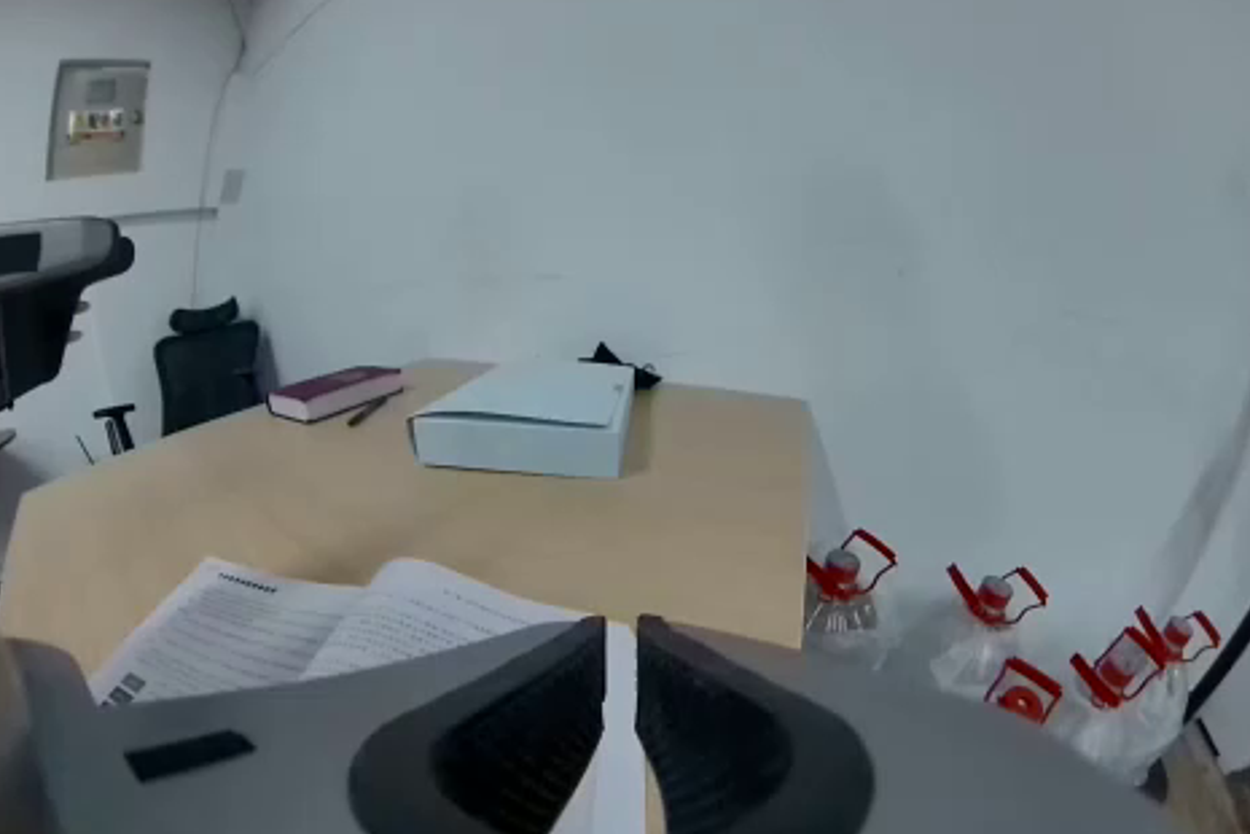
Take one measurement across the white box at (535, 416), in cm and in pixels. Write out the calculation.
Physical size ~ 22.5 cm
Opposite edges: (427, 408), (628, 423)
Size in the image = sqrt((628 - 427)**2 + (423 - 408)**2) = 202 px
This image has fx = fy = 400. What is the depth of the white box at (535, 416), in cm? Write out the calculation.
Depth = focal length * physical size / size in the image = 400 * 22.5 / 202 = 44.6 cm
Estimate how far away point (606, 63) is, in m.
0.663
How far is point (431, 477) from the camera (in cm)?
42.6
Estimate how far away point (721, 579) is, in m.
0.289
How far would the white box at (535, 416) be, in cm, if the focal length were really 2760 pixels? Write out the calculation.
Depth = focal length * physical size / size in the image = 2760 * 22.5 / 202 = 307.4 cm
